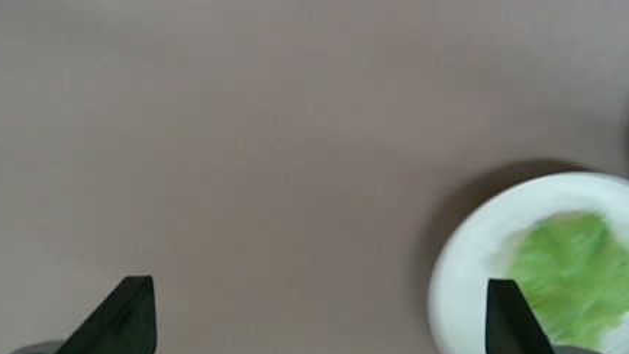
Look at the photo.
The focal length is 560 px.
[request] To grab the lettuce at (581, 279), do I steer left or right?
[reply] Right.
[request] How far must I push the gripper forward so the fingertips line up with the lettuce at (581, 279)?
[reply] 0.307 m.
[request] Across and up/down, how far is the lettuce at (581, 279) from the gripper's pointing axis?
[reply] Right 0.204 m / down 0.121 m.
